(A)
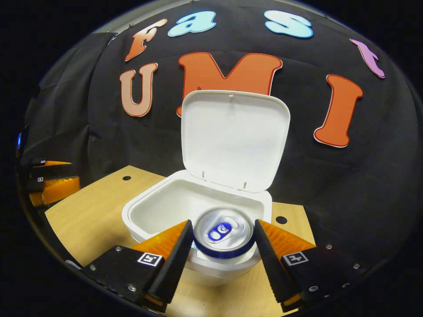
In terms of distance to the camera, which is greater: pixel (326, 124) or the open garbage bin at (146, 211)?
pixel (326, 124)
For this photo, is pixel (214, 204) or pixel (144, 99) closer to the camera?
pixel (214, 204)
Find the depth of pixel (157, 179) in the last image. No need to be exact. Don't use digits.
seventy-three centimetres
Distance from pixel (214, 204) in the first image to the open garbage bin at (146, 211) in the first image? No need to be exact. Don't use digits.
fifteen centimetres
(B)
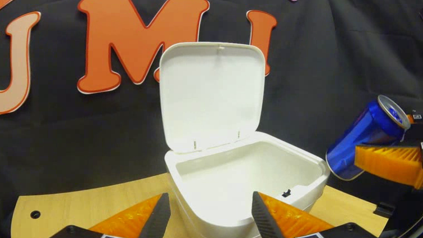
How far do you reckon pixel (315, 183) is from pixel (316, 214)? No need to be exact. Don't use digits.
twenty-nine centimetres
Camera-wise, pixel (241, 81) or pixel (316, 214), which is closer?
pixel (241, 81)
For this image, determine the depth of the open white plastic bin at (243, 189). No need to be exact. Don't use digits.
thirty-seven centimetres
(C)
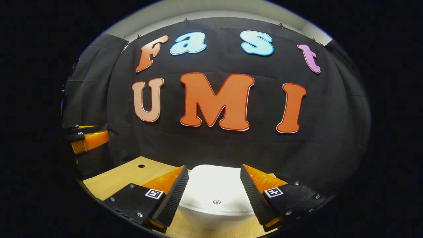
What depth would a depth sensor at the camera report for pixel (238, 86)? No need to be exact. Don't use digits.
forty-five centimetres
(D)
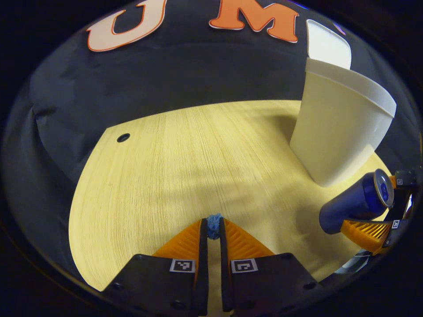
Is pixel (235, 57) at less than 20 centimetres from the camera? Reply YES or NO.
NO
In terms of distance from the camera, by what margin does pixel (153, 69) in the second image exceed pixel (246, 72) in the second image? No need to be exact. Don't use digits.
sixteen centimetres
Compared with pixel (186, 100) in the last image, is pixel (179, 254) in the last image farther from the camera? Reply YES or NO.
NO
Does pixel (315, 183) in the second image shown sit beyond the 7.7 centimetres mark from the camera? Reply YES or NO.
YES
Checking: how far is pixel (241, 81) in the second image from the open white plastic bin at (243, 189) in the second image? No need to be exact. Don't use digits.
twenty-six centimetres
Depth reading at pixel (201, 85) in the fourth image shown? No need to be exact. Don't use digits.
thirty-six centimetres
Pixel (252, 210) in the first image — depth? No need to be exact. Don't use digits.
twenty-five centimetres
